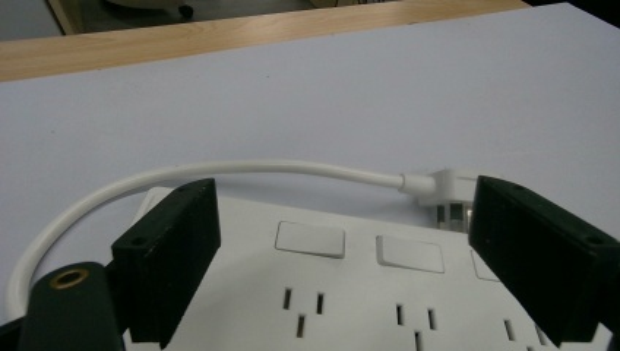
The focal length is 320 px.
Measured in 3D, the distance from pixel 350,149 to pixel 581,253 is 16 cm.
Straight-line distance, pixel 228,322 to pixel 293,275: 3 cm.
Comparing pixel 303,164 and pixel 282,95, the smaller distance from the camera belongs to pixel 303,164.
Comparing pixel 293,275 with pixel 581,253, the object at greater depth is pixel 293,275.
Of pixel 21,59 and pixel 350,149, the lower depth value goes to pixel 350,149.
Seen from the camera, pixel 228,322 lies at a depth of 11 cm.
